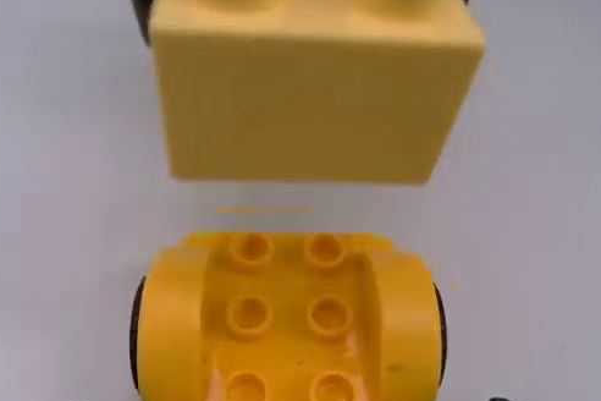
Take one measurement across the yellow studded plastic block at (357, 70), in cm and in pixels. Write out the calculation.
Actual size ~ 3.2 cm
Edges: (156, 70), (474, 70)
Apparent size = 474 - 156 = 318 px
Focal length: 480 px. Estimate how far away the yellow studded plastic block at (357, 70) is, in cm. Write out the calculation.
Distance from the camera = focal length * actual size / apparent size = 480 * 3.2 / 318 = 4.8 cm
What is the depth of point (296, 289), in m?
0.10
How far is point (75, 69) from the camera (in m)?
0.18
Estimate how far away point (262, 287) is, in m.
0.10
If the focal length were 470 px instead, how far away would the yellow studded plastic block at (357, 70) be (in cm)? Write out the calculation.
Distance from the camera = focal length * actual size / apparent size = 470 * 3.2 / 318 = 4.7 cm
